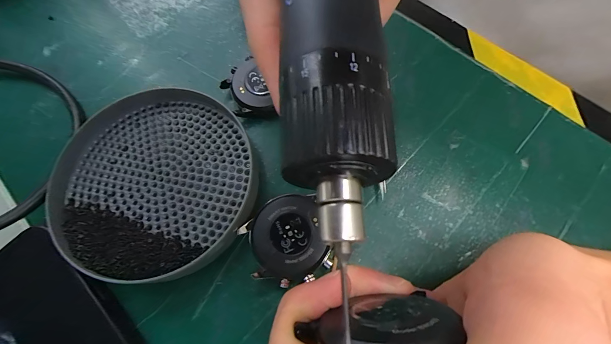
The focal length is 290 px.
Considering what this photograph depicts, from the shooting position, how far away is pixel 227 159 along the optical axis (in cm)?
17.3

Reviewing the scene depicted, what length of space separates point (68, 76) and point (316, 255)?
0.225m

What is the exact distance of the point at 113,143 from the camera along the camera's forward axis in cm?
18.1

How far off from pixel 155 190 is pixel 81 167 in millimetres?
53

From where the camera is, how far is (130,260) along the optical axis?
14.9 cm

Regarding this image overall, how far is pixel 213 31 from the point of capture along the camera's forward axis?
22.1 cm

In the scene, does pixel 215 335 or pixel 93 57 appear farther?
pixel 93 57

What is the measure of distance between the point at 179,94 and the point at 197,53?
0.050 meters

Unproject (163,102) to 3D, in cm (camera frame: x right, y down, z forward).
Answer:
(-9.3, -4.6, 18.7)

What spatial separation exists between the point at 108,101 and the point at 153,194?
0.088m

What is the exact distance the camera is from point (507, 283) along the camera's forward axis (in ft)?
0.234

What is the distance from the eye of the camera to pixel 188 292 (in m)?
0.155

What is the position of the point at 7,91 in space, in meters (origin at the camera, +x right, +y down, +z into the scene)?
(-0.226, -0.061, 0.216)

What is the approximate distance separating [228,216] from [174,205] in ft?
0.109

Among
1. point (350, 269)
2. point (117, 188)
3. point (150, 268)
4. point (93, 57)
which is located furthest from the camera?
point (93, 57)

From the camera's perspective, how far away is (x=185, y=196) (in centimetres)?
16.6

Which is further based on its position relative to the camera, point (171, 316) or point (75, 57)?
point (75, 57)

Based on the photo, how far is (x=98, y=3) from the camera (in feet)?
0.776

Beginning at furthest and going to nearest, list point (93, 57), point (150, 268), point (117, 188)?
point (93, 57) > point (117, 188) > point (150, 268)

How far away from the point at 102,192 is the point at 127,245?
0.131 feet

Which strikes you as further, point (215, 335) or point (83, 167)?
point (83, 167)

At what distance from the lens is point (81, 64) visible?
0.215 metres

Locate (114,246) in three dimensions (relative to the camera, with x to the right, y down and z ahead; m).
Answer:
(-0.102, 0.040, 0.153)
